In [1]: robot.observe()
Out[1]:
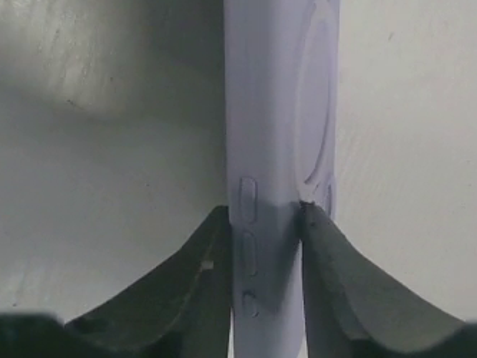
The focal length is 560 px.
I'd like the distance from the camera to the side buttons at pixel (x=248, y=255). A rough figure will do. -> 13 centimetres
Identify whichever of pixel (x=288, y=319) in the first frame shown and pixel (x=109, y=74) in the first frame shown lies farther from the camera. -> pixel (x=109, y=74) in the first frame shown
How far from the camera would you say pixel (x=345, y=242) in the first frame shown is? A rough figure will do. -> 11 centimetres
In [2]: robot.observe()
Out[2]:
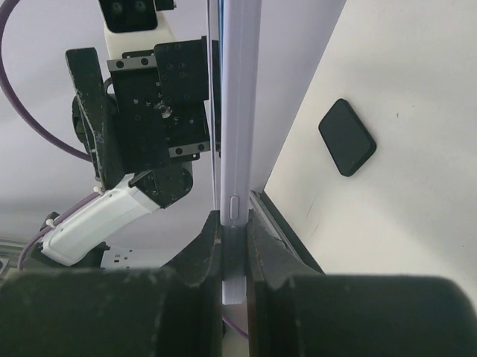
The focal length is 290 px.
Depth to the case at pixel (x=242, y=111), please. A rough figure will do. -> 10 centimetres
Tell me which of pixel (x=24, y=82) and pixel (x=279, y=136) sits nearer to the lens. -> pixel (x=24, y=82)
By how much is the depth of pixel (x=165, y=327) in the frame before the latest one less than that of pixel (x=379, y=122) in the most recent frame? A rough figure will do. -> 37 centimetres
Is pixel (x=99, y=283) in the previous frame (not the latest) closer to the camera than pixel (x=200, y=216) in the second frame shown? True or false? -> true
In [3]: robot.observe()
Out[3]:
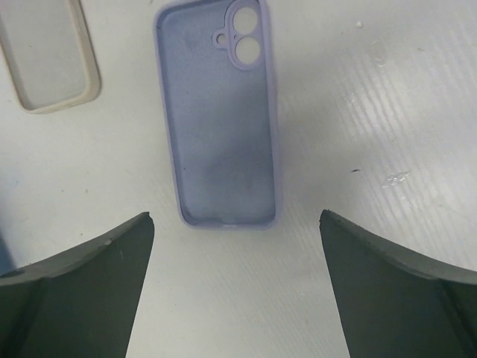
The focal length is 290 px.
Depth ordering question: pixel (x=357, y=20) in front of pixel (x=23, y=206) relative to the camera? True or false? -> true
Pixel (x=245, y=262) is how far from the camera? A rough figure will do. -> 22 centimetres
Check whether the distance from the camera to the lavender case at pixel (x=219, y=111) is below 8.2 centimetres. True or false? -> false
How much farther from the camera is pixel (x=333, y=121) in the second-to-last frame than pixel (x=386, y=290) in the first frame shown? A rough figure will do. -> 45 centimetres
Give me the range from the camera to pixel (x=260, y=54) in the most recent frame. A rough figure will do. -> 18 centimetres
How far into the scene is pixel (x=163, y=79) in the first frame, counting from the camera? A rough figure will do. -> 17 centimetres
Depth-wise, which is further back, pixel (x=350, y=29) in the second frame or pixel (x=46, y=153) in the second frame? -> pixel (x=46, y=153) in the second frame
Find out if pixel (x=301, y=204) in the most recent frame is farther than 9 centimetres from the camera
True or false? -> true
